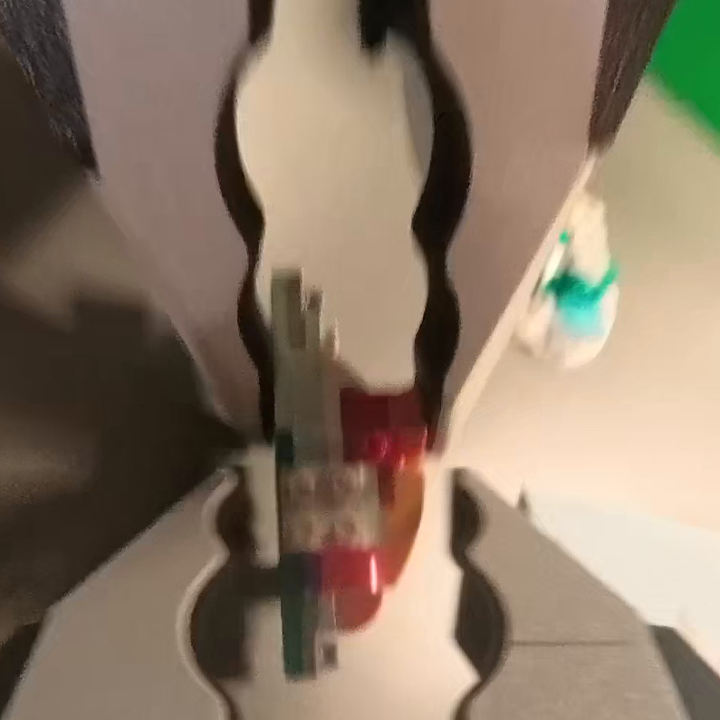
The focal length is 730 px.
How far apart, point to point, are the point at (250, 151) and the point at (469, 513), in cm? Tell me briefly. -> About 11.4cm.
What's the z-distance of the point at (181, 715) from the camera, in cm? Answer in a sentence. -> Its depth is about 7.3cm.
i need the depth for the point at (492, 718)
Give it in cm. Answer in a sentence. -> I'd estimate 7.3cm.
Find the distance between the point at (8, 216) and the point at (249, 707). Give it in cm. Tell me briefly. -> About 10.6cm apart.
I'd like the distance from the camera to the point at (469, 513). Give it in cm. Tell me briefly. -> Around 11.7cm.
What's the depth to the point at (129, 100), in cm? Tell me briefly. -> Depth: 11.4cm.
